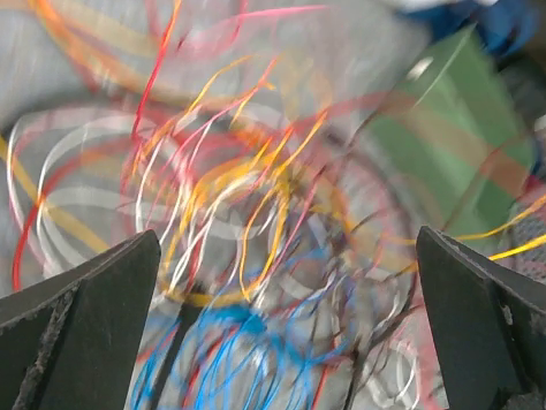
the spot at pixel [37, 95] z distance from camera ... 30 centimeters
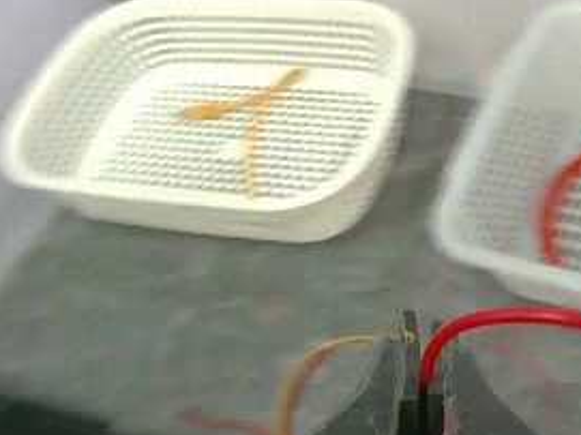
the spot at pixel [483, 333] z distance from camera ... 62 centimeters
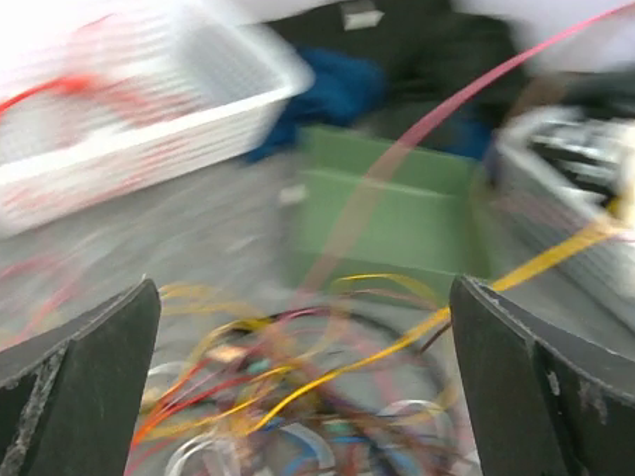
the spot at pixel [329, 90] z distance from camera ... 63 centimeters
